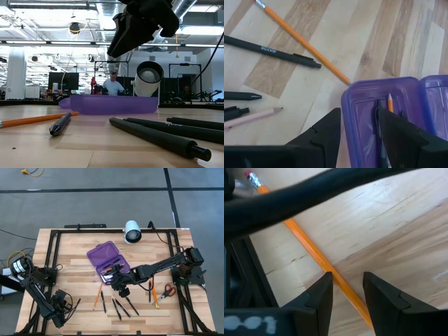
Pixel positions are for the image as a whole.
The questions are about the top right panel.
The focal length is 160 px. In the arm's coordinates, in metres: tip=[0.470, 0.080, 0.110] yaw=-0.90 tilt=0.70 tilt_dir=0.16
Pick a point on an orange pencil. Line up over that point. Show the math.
Orange pencil: at (390, 103)
Where the gripper would land: (320, 119)
Gap right in the image ~ 0.115 m
Gap up in the image ~ 0.027 m
Image right, in the arm's axes = (cos(yaw), sin(yaw)) = (cos(-0.90), sin(-0.90)) = (0.622, -0.783)
Image up, in the arm's axes = (-sin(yaw), cos(yaw)) = (0.783, 0.622)
Move = gap right * image right + gap up * image up = 0.115 * (0.622, -0.783) + 0.027 * (0.783, 0.622) = (0.093, -0.073) m
Target = tip + move = (0.470, 0.080) + (0.093, -0.073) = (0.563, 0.007) m
Length of the move = sqrt(0.093**2 + (-0.073)**2) = 0.118 m
Lined up before the move (within 0.02 m)? 0.118 >= 0.02, so no
